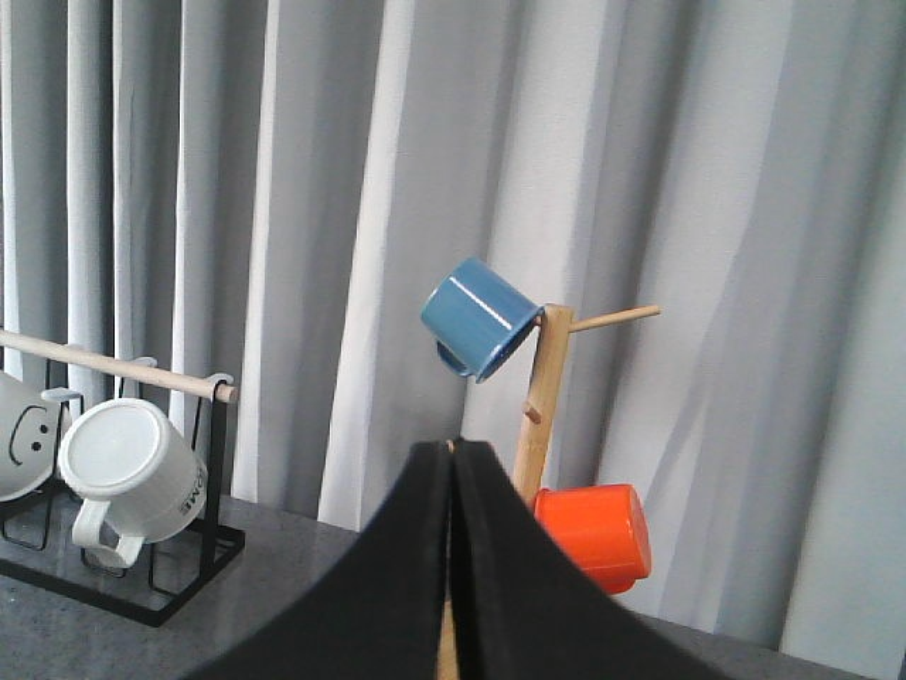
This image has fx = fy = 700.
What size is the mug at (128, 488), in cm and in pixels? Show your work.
Physical span ≈ 11.7 cm
Edges: (75, 422), (167, 537)
Span in the image = sqrt((167 - 75)^2 + (537 - 422)^2) = 147 px
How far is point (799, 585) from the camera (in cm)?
61.0
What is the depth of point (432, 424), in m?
0.706
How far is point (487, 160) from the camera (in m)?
0.651
